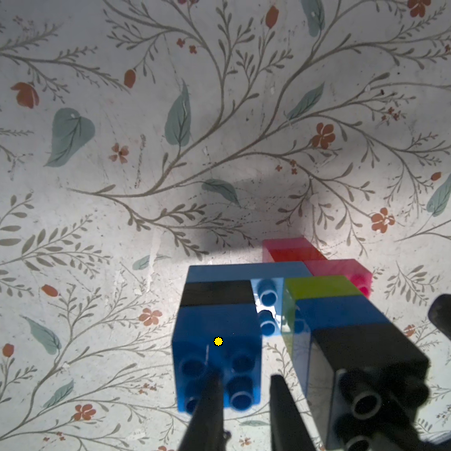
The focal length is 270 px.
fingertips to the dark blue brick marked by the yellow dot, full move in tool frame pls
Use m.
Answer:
left 0.011 m, then up 0.019 m, then forward 0.002 m
